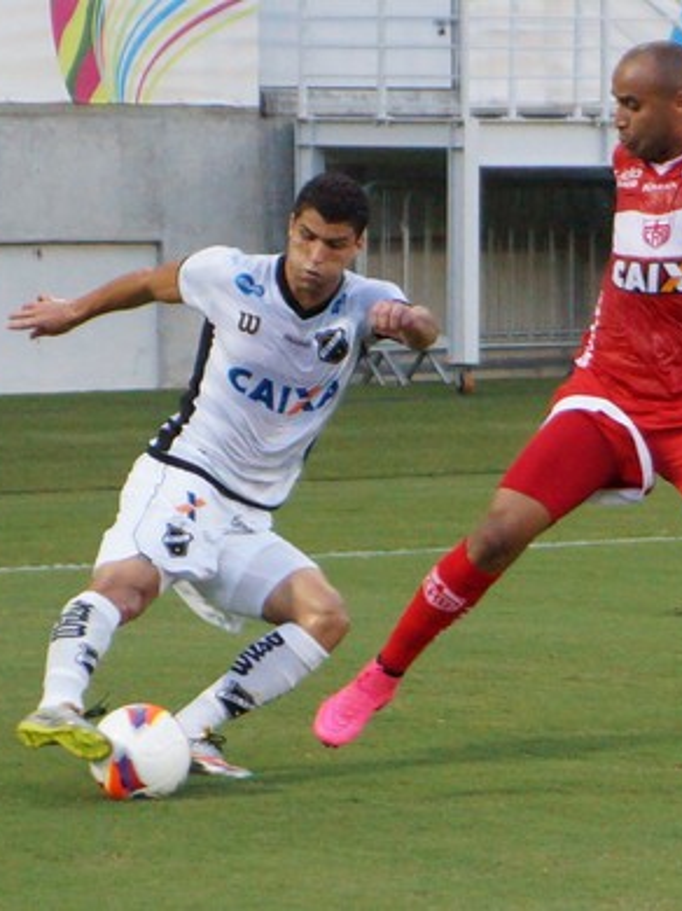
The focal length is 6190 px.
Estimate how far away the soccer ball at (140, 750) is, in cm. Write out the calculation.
Edge pixels: (90, 764), (191, 764)
Physical size ≈ 28.2 cm
Size in the image = 191 − 90 = 101 px
Distance = focal length × physical size / size in the image = 6190 × 28.2 / 101 = 1728.3 cm
